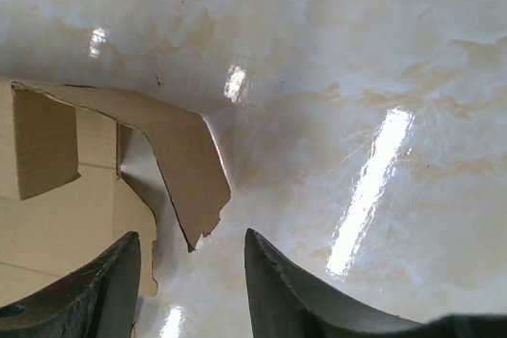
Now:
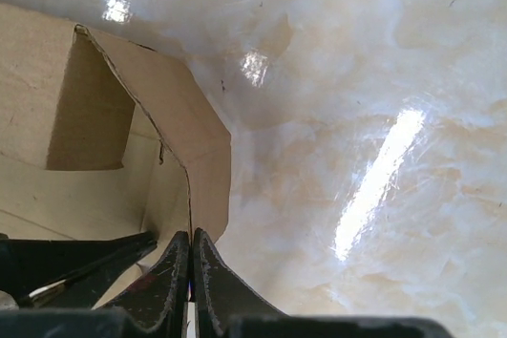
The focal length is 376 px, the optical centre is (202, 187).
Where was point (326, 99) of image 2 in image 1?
[253, 83]
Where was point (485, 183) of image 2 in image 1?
[411, 147]
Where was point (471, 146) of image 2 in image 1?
[392, 112]
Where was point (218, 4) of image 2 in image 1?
[144, 5]
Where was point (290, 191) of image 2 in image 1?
[233, 175]
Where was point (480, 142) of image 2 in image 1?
[399, 108]
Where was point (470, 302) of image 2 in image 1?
[417, 265]
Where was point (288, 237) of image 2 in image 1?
[238, 220]
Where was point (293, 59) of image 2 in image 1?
[218, 49]
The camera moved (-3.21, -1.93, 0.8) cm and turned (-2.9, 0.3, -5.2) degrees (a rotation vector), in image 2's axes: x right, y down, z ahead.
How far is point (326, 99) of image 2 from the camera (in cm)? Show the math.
In image 1: (253, 83)
Lens distortion: small
With the camera's turn undone = (253, 83) rotated by (2.9, -0.3, 5.2) degrees = (262, 67)
Parallax in x = 262 - 326 = -64 px
Pixels from centre = 262 - 202 = 60 px
Depth = (focal length * move right - pixels from centre * move ahead) / parallax = (376 * (-3.21) - 60 * 0.8) / (-64) = (-1206.96 - 48) / (-64) = -1254.96 / (-64) = 19.6 cm
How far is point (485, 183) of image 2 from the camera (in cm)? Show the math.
In image 1: (411, 147)
Lens distortion: small
With the camera's turn undone = (411, 147) rotated by (2.9, -0.3, 5.2) degrees = (413, 147)
Parallax in x = 413 - 485 = -72 px
Pixels from centre = 413 - 202 = 211 px
Depth = (focal length * move right - pixels from centre * move ahead) / parallax = (376 * (-3.21) - 211 * 0.8) / (-72) = (-1206.96 - 168.8) / (-72) = -1375.76 / (-72) = 19.1 cm
